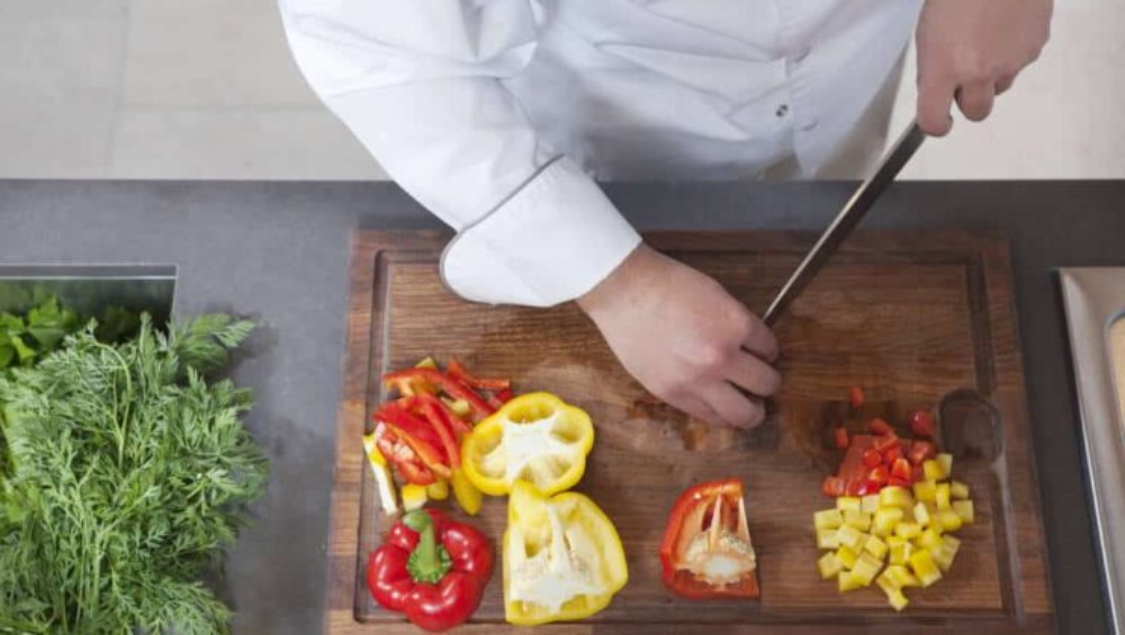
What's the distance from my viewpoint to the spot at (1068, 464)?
Approximately 46 inches.
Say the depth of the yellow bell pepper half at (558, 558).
That's 43 inches.
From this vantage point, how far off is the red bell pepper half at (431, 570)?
Its depth is about 43 inches.
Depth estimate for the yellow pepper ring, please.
The depth is 45 inches.
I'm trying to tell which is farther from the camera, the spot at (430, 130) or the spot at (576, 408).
The spot at (576, 408).
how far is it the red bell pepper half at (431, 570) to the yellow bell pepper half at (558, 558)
Straight line: 3 inches.
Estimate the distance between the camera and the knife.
I'd say 44 inches.
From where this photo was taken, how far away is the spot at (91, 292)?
Roughly 48 inches from the viewpoint.
